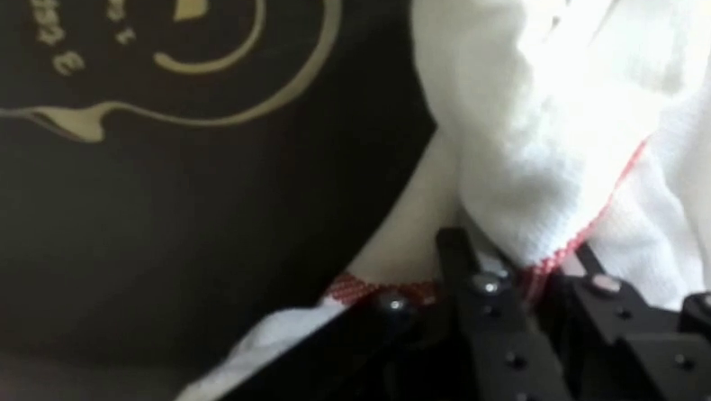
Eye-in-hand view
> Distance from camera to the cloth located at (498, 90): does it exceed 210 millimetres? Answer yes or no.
No
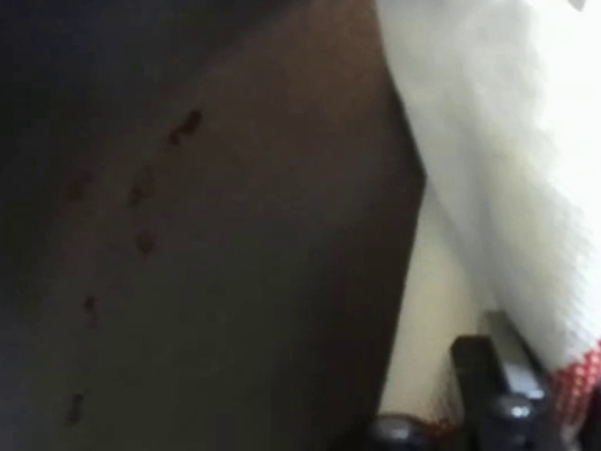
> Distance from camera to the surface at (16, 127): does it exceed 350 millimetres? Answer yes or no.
No
